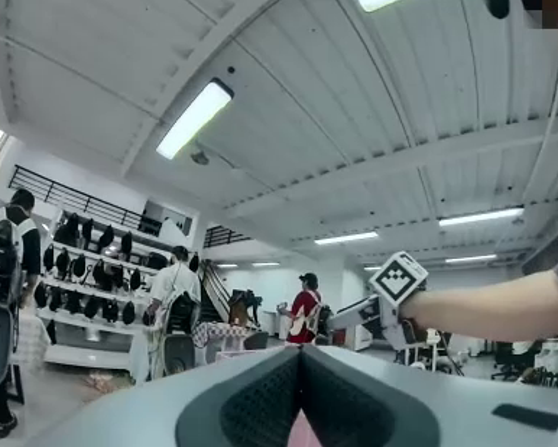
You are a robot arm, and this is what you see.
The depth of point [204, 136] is 7.8 ft.
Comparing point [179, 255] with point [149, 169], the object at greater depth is point [149, 169].
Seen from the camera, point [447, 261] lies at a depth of 13.9 ft.
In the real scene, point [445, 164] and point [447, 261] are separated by 10.9 ft, point to point.
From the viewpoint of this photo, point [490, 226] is 10.0 ft away.
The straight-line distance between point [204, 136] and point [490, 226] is 16.3 ft.
